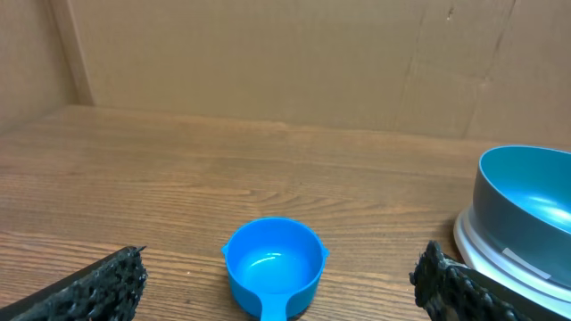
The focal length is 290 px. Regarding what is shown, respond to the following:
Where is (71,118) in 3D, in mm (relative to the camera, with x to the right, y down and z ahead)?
(-445, -89, 594)

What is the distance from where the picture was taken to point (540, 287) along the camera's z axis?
250 mm

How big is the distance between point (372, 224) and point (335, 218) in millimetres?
46

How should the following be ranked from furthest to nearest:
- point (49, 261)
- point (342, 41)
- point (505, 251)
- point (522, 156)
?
point (342, 41) > point (522, 156) > point (49, 261) > point (505, 251)

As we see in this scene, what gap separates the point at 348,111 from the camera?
601 millimetres

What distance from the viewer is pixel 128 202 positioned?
371mm

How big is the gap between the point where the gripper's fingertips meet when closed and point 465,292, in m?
0.052

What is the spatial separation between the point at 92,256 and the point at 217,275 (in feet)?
0.435

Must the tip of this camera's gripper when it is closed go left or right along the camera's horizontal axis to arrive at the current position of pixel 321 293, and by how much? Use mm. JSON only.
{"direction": "right", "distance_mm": 34}

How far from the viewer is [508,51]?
515mm

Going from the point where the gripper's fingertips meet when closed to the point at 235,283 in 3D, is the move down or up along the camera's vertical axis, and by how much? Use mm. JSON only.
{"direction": "down", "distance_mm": 63}

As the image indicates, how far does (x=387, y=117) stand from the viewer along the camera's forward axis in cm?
59.9

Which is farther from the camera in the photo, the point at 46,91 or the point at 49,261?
the point at 46,91

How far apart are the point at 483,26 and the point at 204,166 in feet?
1.749

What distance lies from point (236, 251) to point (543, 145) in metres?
0.656

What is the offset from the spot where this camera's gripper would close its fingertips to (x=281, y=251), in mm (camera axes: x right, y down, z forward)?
(-4, 60, 203)

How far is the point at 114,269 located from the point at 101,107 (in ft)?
2.283

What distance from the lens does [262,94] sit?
0.603m

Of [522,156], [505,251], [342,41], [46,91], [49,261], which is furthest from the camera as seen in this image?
[46,91]

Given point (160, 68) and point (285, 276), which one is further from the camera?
point (160, 68)

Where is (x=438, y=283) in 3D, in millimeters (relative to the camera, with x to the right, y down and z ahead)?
(46, 37, 87)

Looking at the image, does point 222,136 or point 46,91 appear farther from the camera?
point 46,91

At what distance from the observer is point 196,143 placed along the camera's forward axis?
521mm

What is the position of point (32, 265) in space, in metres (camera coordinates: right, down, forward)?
(-0.251, 0.103, 0.283)

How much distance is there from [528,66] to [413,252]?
1.500 ft

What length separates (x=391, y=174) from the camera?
46.0 cm

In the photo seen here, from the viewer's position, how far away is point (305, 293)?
8.98 inches
